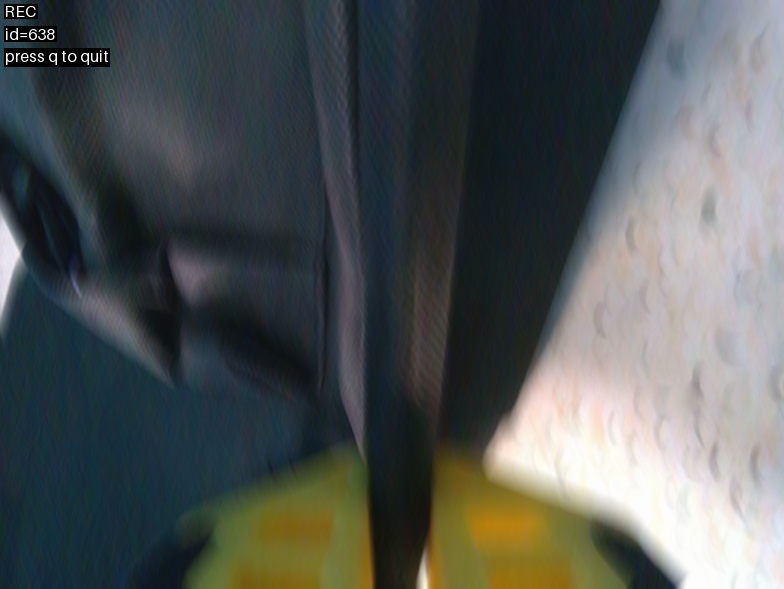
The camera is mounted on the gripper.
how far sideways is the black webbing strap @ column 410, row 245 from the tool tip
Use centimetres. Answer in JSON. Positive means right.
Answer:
{"right_cm": 0.1}
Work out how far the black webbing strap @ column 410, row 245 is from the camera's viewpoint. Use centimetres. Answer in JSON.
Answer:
{"answer_cm": 6.3}
